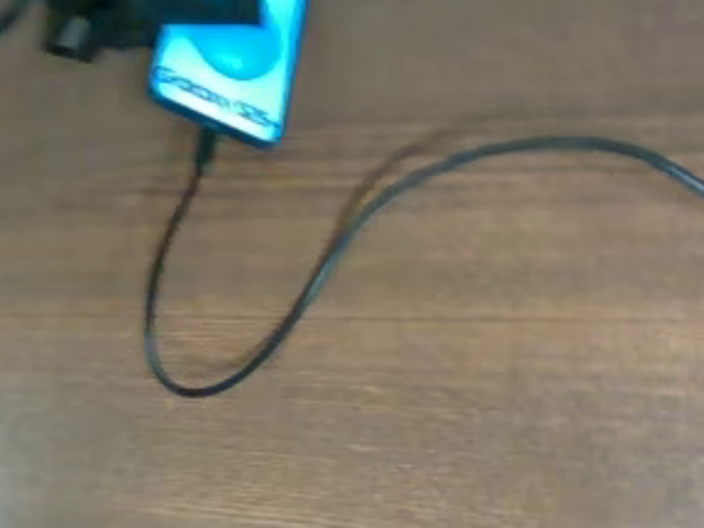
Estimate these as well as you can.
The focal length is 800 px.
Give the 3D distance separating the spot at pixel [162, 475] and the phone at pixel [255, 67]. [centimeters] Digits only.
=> 21.8
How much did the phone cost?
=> I can't tell from the photo.
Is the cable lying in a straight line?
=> No, it curves.
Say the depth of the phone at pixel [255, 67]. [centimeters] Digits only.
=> 41.9
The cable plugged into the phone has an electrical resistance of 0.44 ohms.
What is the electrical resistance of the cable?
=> The cable's electrical resistance is 0.44 ohms.
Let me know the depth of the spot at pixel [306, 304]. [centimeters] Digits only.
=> 40.8
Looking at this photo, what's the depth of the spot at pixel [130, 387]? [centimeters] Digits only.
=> 41.4
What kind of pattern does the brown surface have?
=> It has a wood-grain pattern with streaks running roughly sideways across the photo.
